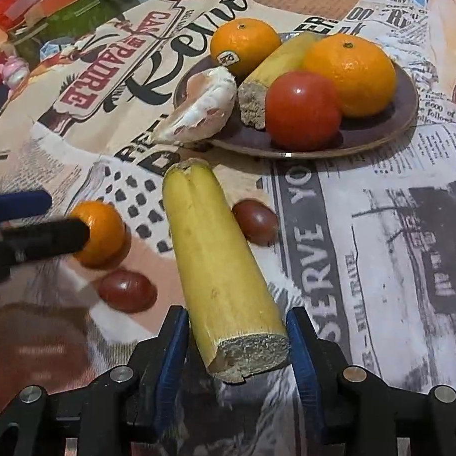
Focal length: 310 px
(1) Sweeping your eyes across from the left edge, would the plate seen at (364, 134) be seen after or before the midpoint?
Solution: after
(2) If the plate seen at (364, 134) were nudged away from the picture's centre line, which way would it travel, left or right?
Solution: right
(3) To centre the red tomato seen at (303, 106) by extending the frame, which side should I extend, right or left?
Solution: right
